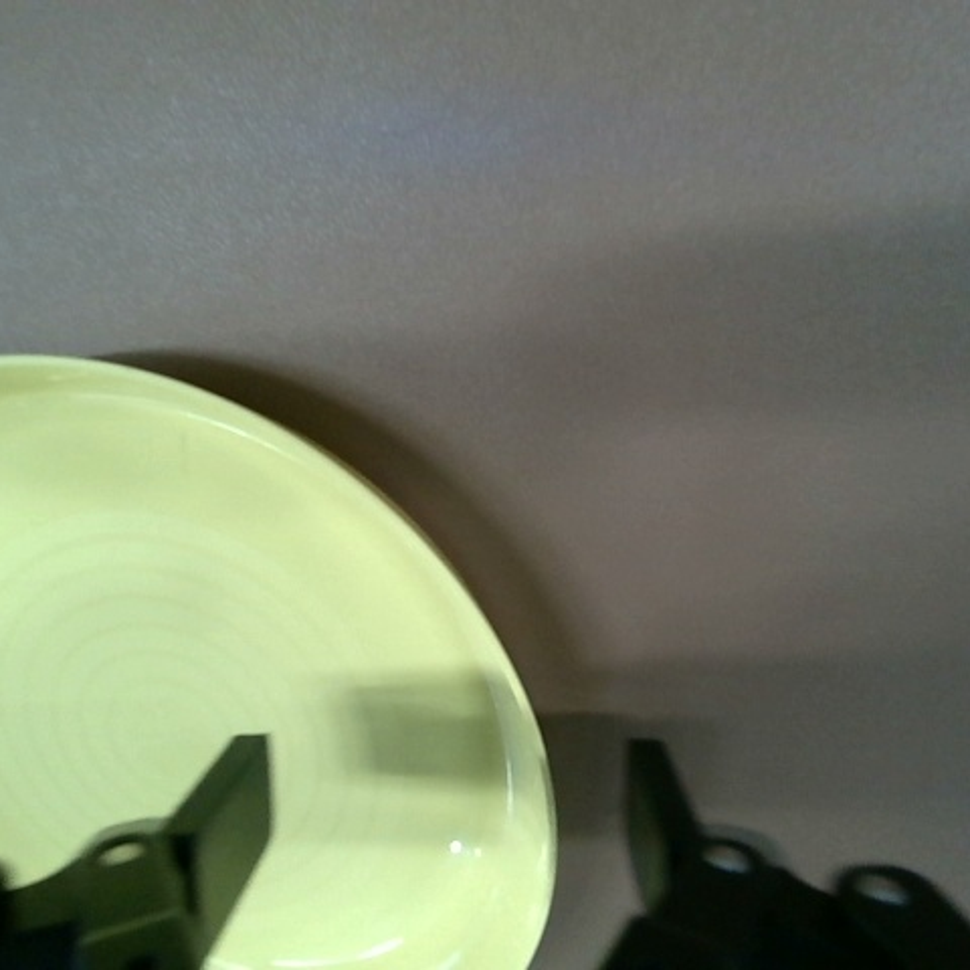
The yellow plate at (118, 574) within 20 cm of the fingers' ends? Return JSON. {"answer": true}
